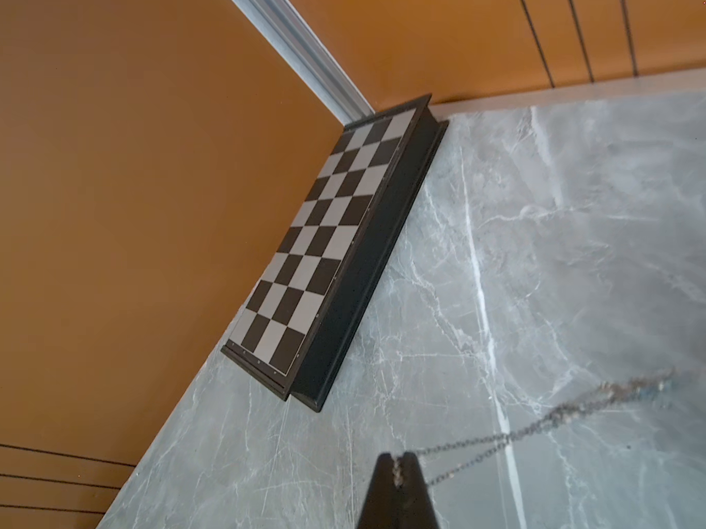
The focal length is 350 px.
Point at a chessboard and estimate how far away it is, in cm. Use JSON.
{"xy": [292, 331], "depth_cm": 31.8}
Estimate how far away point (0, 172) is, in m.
0.377
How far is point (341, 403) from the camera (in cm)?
29.2
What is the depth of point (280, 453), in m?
0.308
